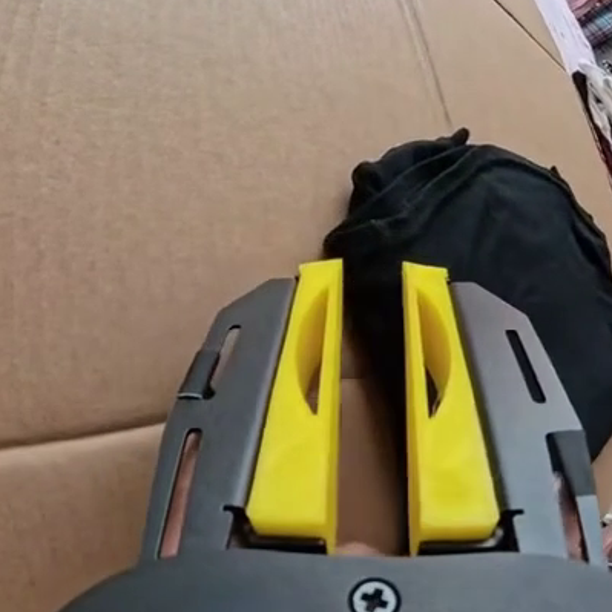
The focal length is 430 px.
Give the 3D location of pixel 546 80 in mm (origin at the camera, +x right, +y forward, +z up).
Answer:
(459, 676, 433)

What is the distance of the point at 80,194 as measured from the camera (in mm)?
169

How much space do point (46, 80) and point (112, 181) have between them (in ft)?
0.19

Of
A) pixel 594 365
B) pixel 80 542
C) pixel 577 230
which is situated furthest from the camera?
pixel 577 230

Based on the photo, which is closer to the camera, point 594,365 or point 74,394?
point 74,394

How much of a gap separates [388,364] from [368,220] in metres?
0.09

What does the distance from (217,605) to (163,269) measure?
157mm

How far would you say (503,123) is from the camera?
1.529 ft

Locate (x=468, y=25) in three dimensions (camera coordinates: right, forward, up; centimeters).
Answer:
(21.3, 47.9, 37.9)

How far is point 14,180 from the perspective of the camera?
0.15 meters

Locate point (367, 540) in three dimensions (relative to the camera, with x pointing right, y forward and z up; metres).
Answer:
(0.032, 0.228, -0.135)

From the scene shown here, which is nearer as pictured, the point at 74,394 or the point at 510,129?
the point at 74,394

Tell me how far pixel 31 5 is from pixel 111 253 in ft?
0.44

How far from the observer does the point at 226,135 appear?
220 mm

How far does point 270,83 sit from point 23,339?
0.20 meters

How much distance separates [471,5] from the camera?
1.676 ft

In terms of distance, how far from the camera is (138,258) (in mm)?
183

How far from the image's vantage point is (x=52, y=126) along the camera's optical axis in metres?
0.16

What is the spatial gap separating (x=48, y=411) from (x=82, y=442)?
17 millimetres

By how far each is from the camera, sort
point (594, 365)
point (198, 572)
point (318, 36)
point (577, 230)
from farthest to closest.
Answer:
point (577, 230), point (594, 365), point (318, 36), point (198, 572)

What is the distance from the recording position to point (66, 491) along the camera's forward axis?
147mm

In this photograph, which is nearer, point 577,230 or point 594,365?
point 594,365

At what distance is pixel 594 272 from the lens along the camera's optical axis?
509mm
